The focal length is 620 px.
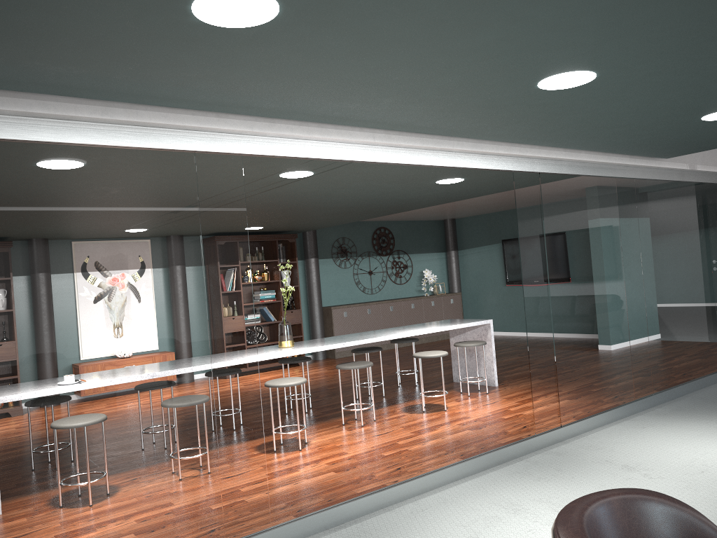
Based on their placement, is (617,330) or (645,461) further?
(617,330)

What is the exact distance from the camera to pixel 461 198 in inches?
273

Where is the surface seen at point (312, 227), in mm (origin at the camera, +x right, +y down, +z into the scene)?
(-668, -607, 9041)

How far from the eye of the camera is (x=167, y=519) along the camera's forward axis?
2655mm

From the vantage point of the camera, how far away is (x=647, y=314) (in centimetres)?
512

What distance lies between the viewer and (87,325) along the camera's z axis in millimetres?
2509

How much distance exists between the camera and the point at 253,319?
9.73 feet

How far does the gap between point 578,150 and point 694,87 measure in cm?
149

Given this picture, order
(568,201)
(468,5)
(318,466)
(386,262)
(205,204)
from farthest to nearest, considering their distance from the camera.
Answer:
(386,262) → (568,201) → (318,466) → (205,204) → (468,5)

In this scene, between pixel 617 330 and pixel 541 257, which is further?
pixel 617 330

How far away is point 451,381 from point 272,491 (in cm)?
359

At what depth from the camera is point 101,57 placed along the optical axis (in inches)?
80.3

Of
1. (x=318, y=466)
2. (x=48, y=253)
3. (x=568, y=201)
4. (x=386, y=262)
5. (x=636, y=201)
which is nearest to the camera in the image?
(x=48, y=253)

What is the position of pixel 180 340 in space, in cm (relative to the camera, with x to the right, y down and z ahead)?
(-79, 31, 274)

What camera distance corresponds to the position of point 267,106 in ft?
9.00

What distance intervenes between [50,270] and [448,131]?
7.17ft

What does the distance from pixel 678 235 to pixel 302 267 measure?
586 centimetres

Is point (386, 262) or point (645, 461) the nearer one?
point (645, 461)

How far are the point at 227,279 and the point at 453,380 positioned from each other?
4541 mm

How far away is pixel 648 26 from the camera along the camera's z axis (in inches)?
85.1

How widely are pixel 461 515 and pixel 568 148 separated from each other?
2610mm

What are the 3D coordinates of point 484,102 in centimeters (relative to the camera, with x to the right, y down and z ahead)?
(60, -80, 298)

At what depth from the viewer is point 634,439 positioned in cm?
421
